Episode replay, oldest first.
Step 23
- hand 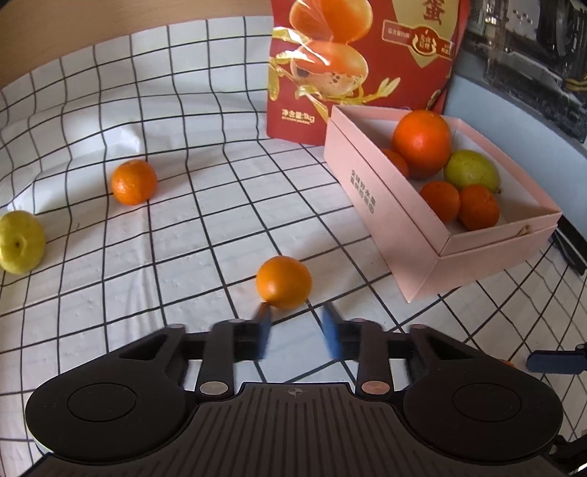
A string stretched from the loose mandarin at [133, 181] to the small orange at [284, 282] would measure 0.170 meters.
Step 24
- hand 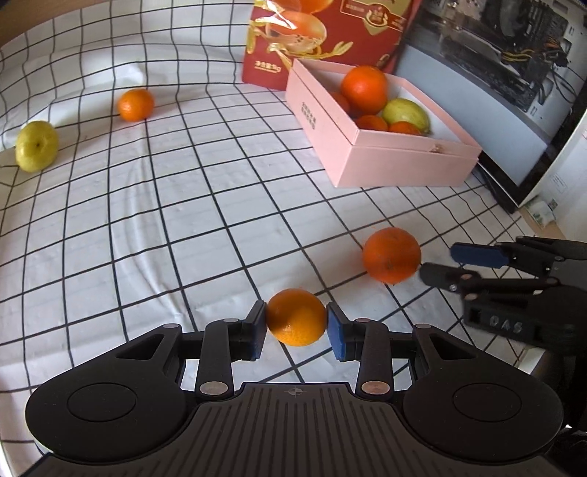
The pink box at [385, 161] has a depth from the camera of 0.245 meters.
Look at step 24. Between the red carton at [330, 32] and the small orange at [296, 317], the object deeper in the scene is the red carton.
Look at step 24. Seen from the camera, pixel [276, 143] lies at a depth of 0.287 meters.
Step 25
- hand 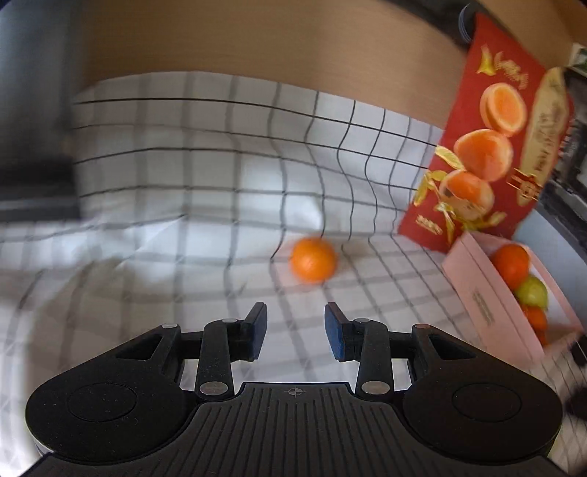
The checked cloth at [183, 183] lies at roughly 0.239 meters from the camera.
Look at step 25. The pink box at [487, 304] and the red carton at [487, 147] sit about 0.196 meters from each other.
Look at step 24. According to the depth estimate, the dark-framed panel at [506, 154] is 0.291 meters from the camera.
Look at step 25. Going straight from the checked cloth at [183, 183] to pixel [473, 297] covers 0.352 meters.
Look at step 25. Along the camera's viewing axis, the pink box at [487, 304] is 0.258 meters out.
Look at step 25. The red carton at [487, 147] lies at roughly 0.272 meters from the camera.
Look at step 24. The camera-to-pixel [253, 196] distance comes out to 0.234 meters.
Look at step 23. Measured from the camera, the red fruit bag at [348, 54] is 0.240 meters away.
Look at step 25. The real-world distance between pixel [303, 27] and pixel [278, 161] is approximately 0.151 meters.
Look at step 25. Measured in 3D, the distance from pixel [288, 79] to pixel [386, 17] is 0.146 meters.
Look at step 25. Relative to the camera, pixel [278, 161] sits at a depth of 0.265 meters.
